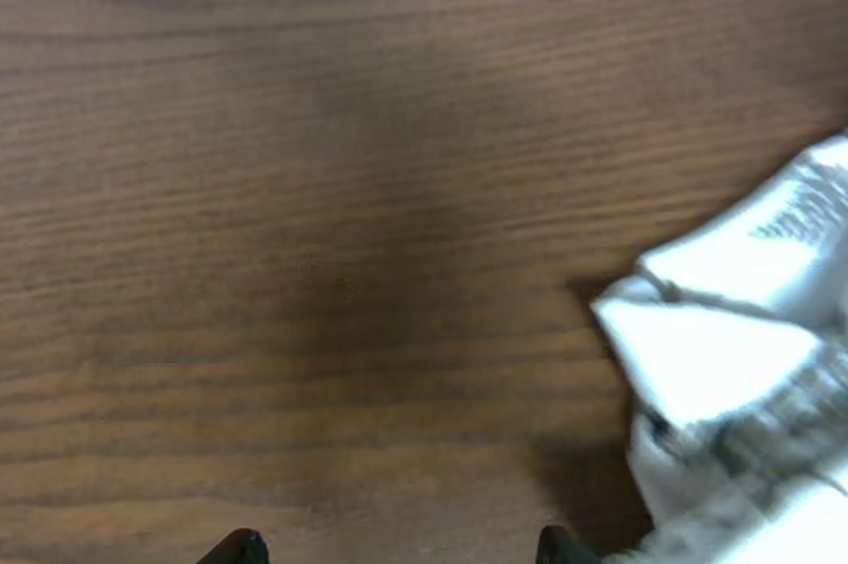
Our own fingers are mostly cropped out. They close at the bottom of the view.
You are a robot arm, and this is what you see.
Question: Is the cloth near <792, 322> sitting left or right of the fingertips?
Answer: From what I can see, right.

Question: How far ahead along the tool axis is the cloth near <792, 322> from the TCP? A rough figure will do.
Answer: Around 12cm forward.

